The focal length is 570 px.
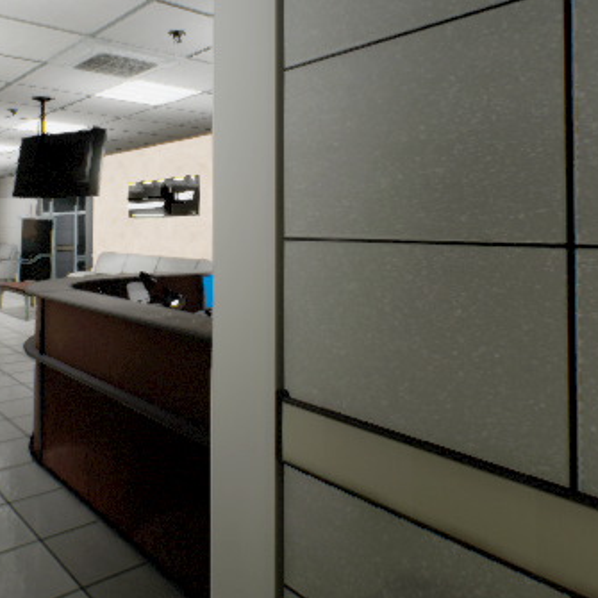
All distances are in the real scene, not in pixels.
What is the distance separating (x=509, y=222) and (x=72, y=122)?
8.27 meters

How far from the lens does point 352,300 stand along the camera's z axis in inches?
59.4

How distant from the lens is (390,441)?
142 centimetres

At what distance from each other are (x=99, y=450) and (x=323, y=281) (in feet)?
7.49

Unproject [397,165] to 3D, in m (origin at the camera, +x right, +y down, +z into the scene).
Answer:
(0.22, -0.32, 1.38)

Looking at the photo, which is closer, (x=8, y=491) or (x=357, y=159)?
(x=357, y=159)

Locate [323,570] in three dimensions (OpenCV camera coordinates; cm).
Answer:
(4, 69, 166)

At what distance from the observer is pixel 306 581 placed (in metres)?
1.71

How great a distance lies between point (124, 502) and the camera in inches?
122

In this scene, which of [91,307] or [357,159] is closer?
[357,159]

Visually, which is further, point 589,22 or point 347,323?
point 347,323

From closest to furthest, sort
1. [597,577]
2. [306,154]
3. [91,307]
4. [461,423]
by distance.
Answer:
1. [597,577]
2. [461,423]
3. [306,154]
4. [91,307]

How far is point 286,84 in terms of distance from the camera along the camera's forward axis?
5.22 feet

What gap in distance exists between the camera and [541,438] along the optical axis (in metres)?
1.24

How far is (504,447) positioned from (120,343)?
2.21m

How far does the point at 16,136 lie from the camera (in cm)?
921

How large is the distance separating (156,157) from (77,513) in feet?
28.2

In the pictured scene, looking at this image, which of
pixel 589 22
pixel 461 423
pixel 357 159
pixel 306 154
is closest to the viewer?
pixel 589 22

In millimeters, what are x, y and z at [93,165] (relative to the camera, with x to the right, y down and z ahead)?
(-2527, -1644, 6549)

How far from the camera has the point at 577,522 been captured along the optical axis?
1.17 metres

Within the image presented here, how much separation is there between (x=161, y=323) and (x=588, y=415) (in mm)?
1849

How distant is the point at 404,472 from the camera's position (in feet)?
4.59

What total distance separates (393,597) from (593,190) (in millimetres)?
1017
